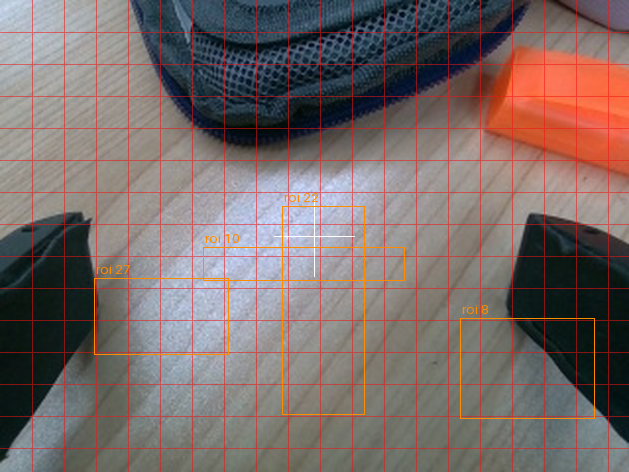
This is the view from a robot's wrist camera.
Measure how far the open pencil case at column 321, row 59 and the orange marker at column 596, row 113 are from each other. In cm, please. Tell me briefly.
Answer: Approximately 6.7 centimetres.
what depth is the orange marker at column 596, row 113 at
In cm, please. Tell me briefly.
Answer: 10.8 centimetres from the camera.
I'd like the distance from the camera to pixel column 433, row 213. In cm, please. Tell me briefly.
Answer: Depth: 10.9 centimetres.
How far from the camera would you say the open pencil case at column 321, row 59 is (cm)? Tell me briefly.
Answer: Its depth is about 10.2 centimetres.
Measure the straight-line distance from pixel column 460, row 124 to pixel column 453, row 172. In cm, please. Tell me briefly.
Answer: Looks like 1.5 centimetres.
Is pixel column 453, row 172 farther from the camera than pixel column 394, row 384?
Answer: Yep.
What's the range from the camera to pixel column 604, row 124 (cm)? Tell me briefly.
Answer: It's 10.8 centimetres away.
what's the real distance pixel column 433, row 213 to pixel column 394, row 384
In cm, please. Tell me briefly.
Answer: Looks like 4.3 centimetres.
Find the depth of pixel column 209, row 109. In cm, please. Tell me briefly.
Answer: The depth is 10.3 centimetres.
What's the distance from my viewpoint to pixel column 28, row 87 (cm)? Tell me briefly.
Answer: Maybe 11.3 centimetres.
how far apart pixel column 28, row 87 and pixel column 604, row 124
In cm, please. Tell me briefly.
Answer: About 15.1 centimetres apart.
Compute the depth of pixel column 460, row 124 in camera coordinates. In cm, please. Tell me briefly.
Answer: Pixel column 460, row 124 sits about 12.0 centimetres away.
